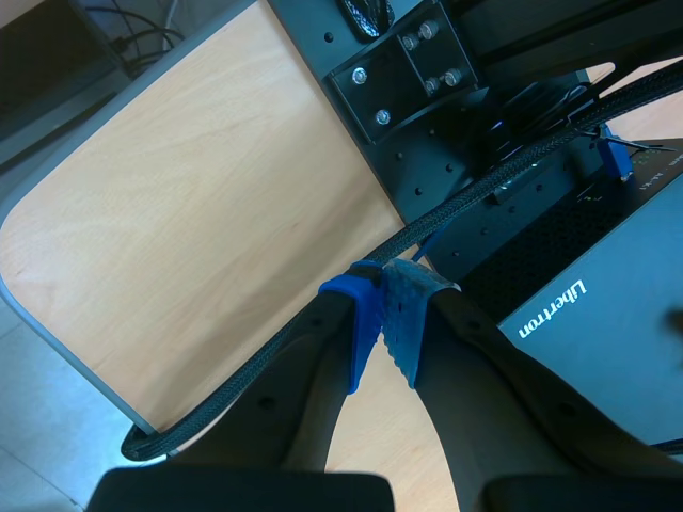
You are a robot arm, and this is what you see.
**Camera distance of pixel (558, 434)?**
2.5 inches or so.

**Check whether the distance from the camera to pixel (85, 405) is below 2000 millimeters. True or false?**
True

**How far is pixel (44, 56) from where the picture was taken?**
15.0 inches or so.

